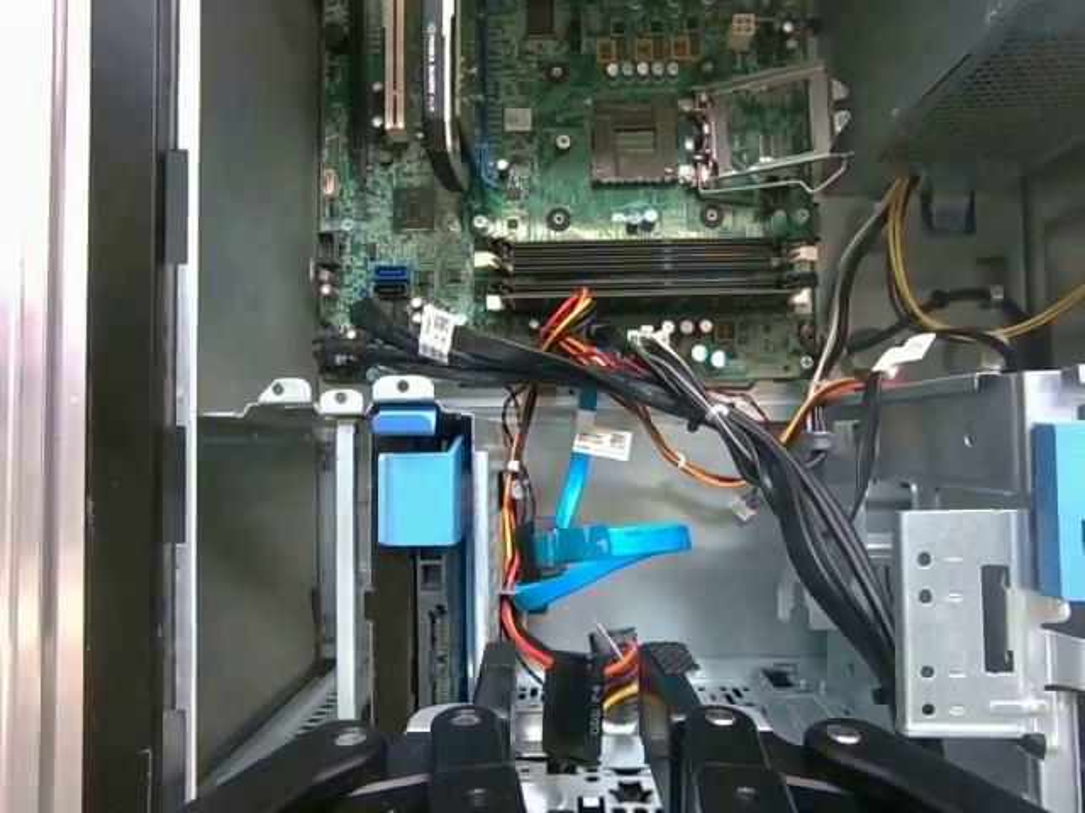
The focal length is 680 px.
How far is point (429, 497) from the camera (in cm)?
19.0
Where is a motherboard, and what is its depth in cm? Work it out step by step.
Position in the image: (526, 153)
Edge pixels: (321, 176), (812, 193)
Span in the image = √((812 - 321)² + (193 - 176)²) = 491 px
Real span ≈ 24.3 cm
Distance from the camera = focal length × real span / span in the image = 680 × 24.3 / 491 = 33.7 cm
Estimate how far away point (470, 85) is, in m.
0.287
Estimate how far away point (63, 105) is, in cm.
36.6
